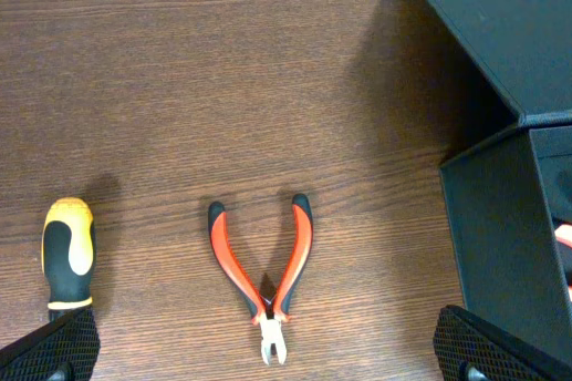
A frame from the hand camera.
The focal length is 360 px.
fingertips to the lid located at (541, 44) = 23.3 cm
fingertips to the yellow-and-black screwdriver handle located at (70, 234) = 16.5 cm
fingertips to the red-orange-handled pliers located at (261, 306) = 13.5 cm
